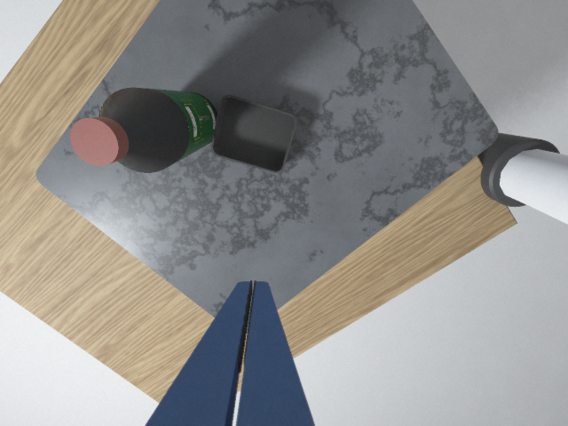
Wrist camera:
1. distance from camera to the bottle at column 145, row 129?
That's 211 mm.
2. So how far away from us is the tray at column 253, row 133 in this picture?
Somewhere near 372 mm.
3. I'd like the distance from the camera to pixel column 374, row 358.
About 1666 mm from the camera.
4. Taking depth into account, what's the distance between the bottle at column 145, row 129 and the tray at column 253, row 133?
Straight line: 177 mm.
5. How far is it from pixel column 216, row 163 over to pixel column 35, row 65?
Roughly 242 mm in a straight line.
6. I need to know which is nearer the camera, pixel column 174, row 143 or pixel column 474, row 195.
Pretty sure it's pixel column 174, row 143.
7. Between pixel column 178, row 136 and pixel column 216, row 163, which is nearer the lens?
Pixel column 178, row 136 is in front.
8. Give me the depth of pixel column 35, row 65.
Roughly 349 mm from the viewpoint.
